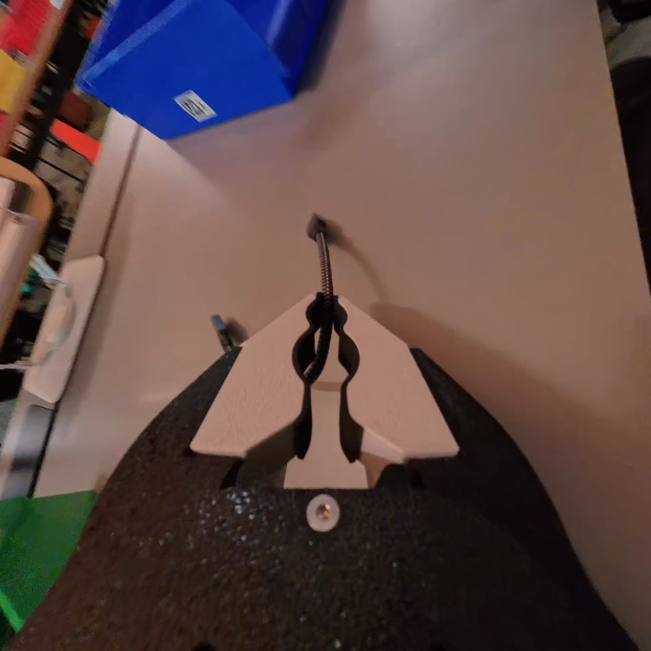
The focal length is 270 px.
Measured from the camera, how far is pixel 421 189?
0.614 feet

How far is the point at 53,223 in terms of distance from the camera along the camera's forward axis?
157.6 cm

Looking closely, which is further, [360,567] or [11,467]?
[11,467]

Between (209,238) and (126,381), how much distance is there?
0.621 feet

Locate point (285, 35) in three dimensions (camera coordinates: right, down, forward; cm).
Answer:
(-3.5, -25.6, 24.0)

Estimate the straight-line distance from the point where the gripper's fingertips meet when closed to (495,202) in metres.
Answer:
0.116

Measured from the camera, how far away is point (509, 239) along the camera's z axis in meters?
0.153

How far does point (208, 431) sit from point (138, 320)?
331mm

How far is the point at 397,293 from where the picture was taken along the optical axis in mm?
178

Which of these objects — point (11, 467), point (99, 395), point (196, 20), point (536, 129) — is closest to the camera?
point (536, 129)

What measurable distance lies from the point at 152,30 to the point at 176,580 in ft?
1.249

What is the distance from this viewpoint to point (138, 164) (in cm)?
45.6

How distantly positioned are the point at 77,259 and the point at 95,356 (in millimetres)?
240

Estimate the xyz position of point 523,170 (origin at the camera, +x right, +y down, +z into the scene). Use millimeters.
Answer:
(114, -90, 158)

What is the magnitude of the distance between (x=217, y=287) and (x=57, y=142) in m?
5.342

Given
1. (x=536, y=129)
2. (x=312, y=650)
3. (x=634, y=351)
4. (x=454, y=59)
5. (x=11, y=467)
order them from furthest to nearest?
(x=11, y=467)
(x=454, y=59)
(x=536, y=129)
(x=634, y=351)
(x=312, y=650)

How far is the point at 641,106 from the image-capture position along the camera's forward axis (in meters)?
0.161

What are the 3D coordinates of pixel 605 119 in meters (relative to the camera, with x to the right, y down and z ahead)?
(0.147, -0.108, 0.144)

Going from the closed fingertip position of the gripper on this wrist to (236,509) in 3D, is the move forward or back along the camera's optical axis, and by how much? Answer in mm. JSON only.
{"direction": "back", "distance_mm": 102}

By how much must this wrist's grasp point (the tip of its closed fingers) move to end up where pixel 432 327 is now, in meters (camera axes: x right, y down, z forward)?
(0.064, 0.016, 0.009)

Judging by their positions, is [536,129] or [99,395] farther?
[99,395]

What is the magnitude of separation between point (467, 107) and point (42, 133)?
2.064 m

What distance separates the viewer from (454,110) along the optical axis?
189 mm

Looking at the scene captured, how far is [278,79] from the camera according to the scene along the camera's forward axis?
262 mm

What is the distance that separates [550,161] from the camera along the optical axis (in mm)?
152

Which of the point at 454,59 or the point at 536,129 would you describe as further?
the point at 454,59

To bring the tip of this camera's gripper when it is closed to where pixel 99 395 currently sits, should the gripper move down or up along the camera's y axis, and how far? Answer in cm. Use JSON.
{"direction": "down", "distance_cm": 10.0}
